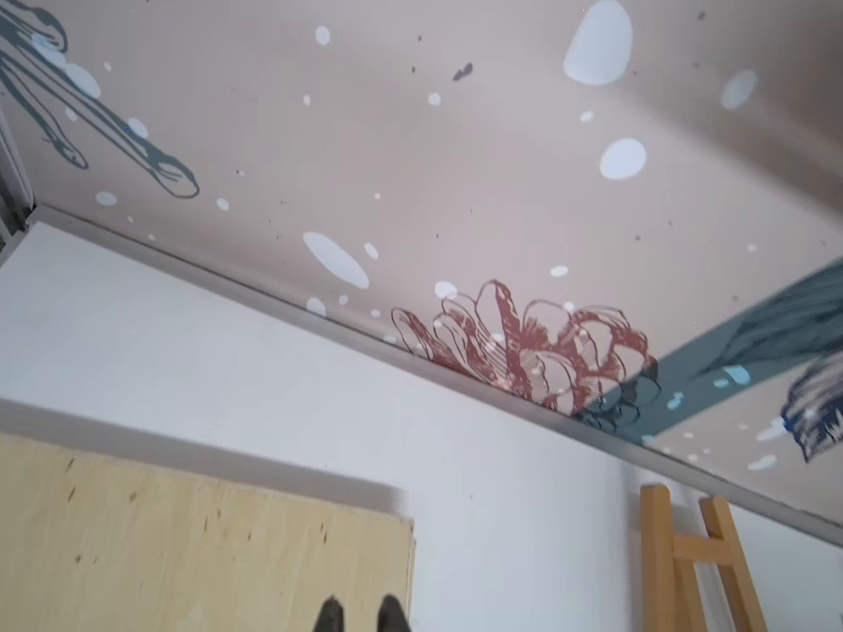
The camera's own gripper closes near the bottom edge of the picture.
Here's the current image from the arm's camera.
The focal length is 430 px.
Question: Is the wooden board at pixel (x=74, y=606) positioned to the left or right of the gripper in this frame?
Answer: Looks like left.

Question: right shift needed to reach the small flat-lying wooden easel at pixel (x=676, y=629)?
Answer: Yes.

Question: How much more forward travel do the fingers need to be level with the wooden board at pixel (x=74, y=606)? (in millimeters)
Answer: Looks like 94 mm.

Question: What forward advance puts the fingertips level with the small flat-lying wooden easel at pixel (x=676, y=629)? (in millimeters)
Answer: 167 mm more.

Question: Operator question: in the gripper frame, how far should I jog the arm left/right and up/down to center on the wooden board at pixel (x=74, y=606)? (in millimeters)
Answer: Move 156 mm left and 125 mm down.

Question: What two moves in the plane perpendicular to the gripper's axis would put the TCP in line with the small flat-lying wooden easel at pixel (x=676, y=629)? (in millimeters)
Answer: Shift 266 mm right and 253 mm down.

